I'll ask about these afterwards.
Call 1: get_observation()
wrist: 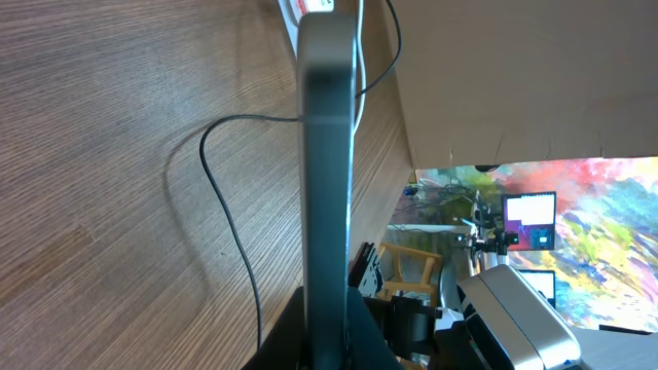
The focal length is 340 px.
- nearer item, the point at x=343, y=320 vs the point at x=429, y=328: point at x=343, y=320
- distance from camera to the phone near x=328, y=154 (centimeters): 5.4
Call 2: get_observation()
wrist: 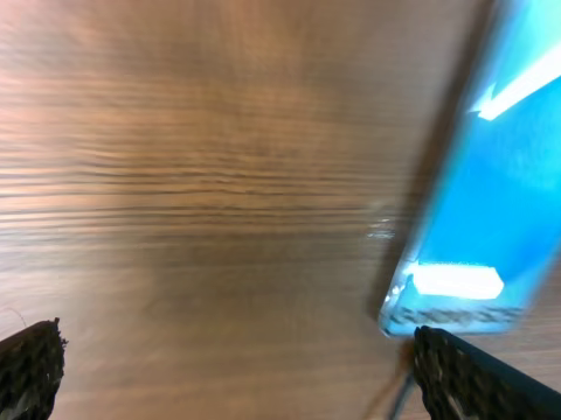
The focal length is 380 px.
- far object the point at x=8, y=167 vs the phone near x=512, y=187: phone near x=512, y=187
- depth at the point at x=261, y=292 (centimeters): 14.5
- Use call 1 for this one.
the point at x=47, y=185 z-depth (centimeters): 22.1
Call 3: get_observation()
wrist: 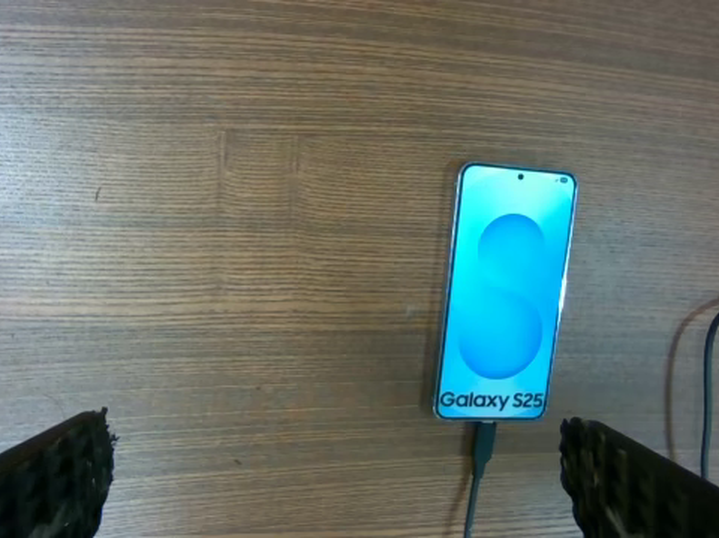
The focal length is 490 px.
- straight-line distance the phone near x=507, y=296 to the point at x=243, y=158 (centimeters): 16.2
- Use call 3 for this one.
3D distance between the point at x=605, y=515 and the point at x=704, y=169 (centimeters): 29.2
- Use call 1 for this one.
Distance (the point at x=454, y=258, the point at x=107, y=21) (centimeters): 198.4
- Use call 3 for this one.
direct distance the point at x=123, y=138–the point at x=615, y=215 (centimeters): 27.5
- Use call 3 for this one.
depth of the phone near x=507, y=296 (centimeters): 27.5
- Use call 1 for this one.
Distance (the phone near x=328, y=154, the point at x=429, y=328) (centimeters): 49.5
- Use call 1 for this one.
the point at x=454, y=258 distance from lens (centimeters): 193.5
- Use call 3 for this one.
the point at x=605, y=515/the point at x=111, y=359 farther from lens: point at x=111, y=359
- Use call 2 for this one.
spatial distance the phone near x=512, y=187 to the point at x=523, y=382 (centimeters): 8.8
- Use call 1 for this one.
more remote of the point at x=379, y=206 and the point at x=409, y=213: point at x=409, y=213
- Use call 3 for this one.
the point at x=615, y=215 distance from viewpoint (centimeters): 29.2
